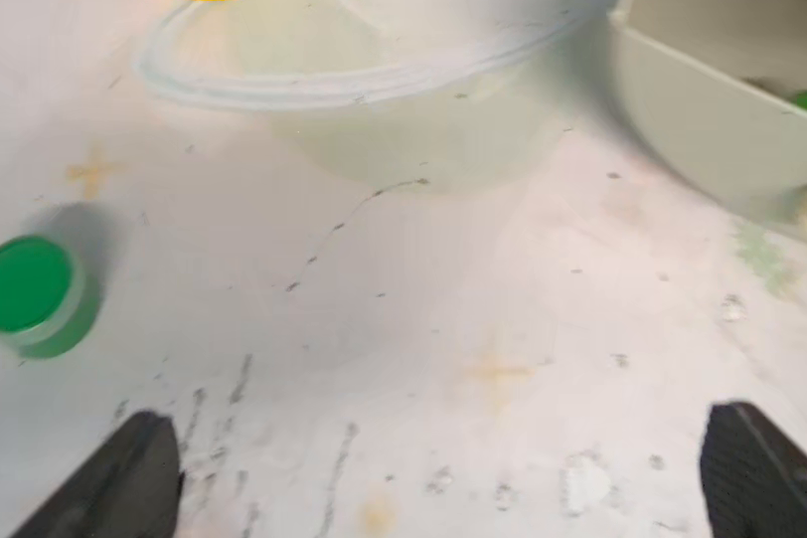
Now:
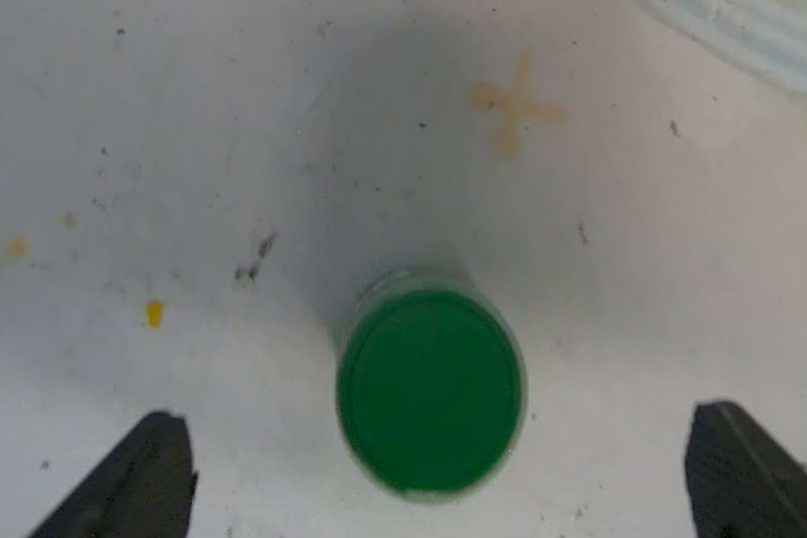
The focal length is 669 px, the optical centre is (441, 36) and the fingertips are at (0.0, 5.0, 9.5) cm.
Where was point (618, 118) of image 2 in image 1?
[156, 156]
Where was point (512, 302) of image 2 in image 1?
[106, 267]
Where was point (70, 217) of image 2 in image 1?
out of view
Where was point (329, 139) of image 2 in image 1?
out of view
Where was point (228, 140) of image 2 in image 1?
out of view
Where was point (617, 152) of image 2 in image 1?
[158, 172]
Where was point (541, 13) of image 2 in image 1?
[102, 121]
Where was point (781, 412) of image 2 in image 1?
[275, 264]
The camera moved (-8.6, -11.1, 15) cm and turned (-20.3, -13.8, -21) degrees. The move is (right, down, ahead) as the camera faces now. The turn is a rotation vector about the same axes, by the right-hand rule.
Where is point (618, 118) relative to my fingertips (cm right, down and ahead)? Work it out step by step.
Same point in image 1: (156, 156)
Lens distortion: small
Without the rotation = (156, 156) rotated by (20.3, 13.8, 21) degrees = (346, -157)
Disparity in y = -157 - 118 = -275 px
Pixels from centre = -157 - 36 = -193 px
Depth = (focal length * move down - pixels from centre * move ahead) / disparity = (669 * (-11.1) - (-193) * 15) / (-275) = (-7425.9 - (-2895)) / (-275) = -4530.9 / (-275) = 16.5 cm
Right of the camera = (x - centre x) * depth / focal length = (618 - 441) * 16.5 / 669 = 4.4 cm
Down from the camera = (y - centre y) * depth / focal length = (118 - 36) * 16.5 / 669 = 2.0 cm
From the fingertips = (right, down, depth) - fingertips = (4.4, 2.0, 16.5) - (0.0, 5.0, 9.5) = (4.4, -3.0, 7.0) cm
Would the fingertips close on that exact spot? no
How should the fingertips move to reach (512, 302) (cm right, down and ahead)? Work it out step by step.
Same point in image 1: (106, 267)
Lens distortion: small
Without the rotation = (106, 267) rotated by (20.3, 13.8, 21) degrees = (282, -75)
Disparity in y = -75 - 302 = -377 px
Pixels from centre = -75 - 36 = -111 px
Depth = (focal length * move down - pixels from centre * move ahead) / disparity = (669 * (-11.1) - (-111) * 15) / (-377) = (-7425.9 - (-1665)) / (-377) = -5760.9 / (-377) = 15.3 cm
Right of the camera ~ 1.6 cm
Down from the camera ~ 5.7 cm
From the fingertips = (right, down, depth) - fingertips = (1.6, 5.7, 15.3) - (0.0, 5.0, 9.5) = (1.6, 0.7, 5.8) cm
Would the fingertips close on that exact spot? no
